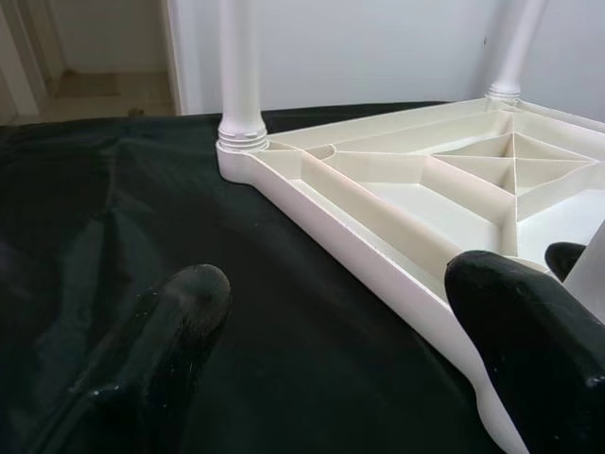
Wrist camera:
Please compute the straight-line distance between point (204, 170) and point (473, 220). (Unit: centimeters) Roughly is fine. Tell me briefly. Roughly 29 cm in a straight line.
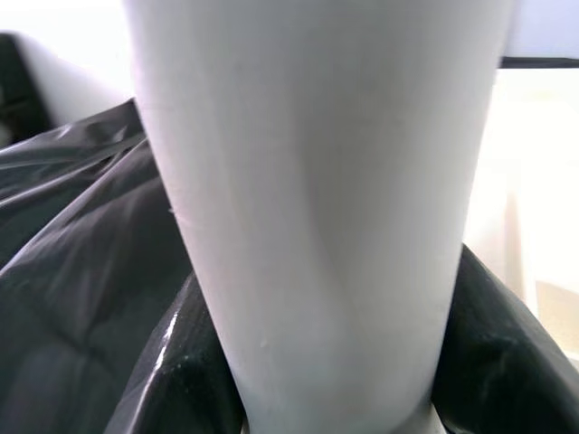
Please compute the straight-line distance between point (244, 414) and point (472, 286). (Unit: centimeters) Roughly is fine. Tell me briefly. Roughly 4 cm in a straight line.
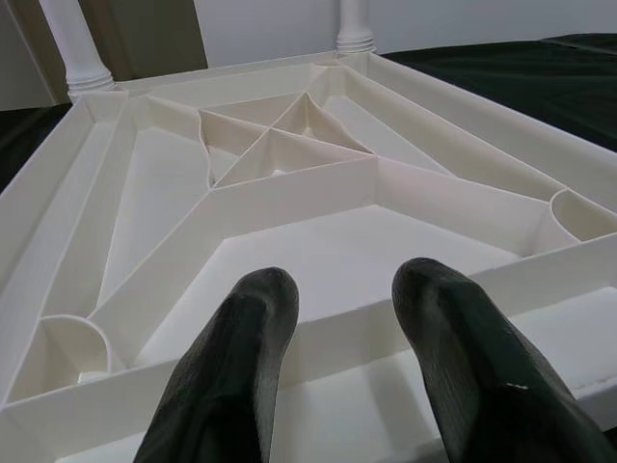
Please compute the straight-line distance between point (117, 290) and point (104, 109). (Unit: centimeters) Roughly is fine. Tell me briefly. Roughly 35 cm in a straight line.
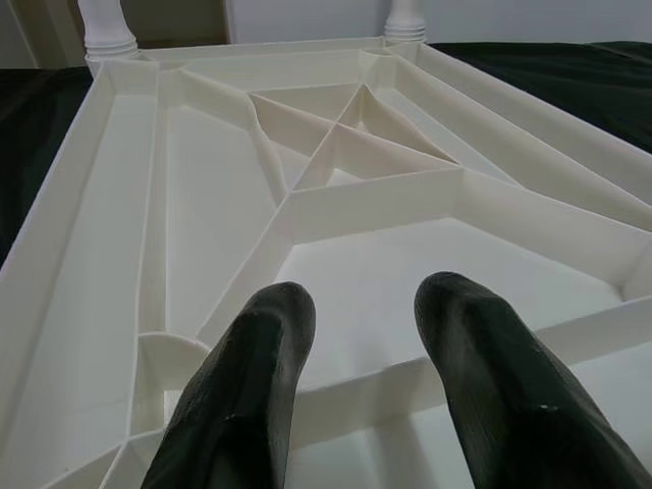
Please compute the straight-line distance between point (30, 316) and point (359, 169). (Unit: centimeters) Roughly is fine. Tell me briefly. Roughly 20 cm in a straight line.
